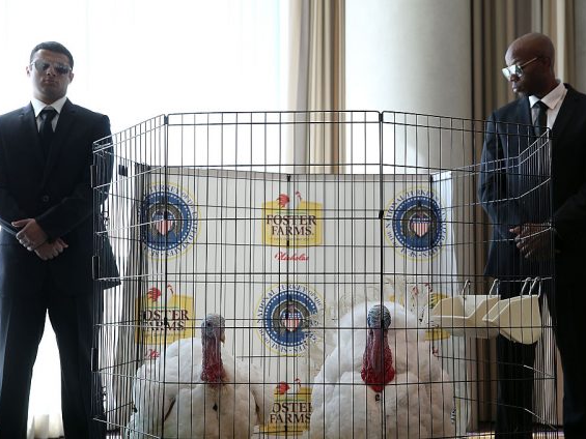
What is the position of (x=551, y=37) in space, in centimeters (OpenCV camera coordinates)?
(157, -111, 514)

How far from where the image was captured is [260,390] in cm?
316

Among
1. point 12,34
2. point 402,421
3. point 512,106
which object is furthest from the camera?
point 12,34

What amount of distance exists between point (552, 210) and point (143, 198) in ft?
5.10

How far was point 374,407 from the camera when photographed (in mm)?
2951

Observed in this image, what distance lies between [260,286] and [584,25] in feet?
8.82

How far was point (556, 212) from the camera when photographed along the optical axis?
3.24 metres

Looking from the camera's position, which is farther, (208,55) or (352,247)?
(208,55)

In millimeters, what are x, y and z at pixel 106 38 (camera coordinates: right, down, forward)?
(-983, -953, 4482)

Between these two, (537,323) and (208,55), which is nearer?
(537,323)

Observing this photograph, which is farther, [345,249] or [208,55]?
[208,55]

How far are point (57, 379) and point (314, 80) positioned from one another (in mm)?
2191

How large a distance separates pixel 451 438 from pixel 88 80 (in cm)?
267

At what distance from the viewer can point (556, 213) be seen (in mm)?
3233

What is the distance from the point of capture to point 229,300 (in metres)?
3.83

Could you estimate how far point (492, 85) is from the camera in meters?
5.26

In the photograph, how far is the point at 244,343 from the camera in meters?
3.76

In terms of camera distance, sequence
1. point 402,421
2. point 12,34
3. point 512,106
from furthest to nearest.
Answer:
1. point 12,34
2. point 512,106
3. point 402,421

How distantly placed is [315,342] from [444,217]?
879 millimetres

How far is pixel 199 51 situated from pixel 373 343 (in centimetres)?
232

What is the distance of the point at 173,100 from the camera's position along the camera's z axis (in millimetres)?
4635

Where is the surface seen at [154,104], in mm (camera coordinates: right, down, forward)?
(-748, -622, 4577)

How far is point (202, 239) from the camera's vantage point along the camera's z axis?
12.3 ft
